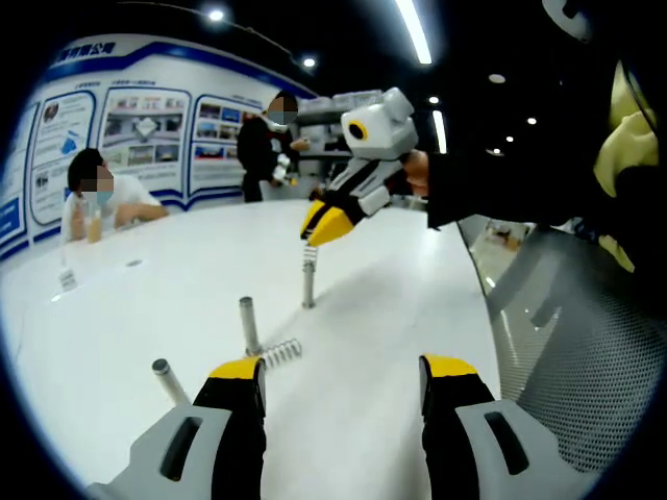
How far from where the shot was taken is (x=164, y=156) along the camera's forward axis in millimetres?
1432

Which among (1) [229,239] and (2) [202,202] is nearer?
(1) [229,239]

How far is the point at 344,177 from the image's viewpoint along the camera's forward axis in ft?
0.859

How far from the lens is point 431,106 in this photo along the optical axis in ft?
10.651

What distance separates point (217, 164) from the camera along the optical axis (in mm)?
2015

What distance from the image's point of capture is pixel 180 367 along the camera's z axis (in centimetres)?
14.1

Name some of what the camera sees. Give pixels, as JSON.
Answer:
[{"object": "mesh chair", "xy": [584, 344]}]

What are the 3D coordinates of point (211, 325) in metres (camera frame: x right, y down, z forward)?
(-0.140, 0.077, 0.206)

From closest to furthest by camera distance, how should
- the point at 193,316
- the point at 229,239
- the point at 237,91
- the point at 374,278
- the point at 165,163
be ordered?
the point at 193,316 → the point at 374,278 → the point at 229,239 → the point at 165,163 → the point at 237,91

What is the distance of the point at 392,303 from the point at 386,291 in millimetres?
38

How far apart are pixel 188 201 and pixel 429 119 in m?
4.279

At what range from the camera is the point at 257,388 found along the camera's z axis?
0.079 meters

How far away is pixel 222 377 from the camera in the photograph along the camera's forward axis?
77 mm

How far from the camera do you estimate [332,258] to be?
43.9cm

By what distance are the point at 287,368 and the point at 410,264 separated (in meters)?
0.348

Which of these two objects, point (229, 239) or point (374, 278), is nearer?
point (374, 278)

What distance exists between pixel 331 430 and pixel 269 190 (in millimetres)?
1533

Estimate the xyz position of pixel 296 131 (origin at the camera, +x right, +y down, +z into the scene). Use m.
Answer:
(-0.606, -1.797, 2.806)
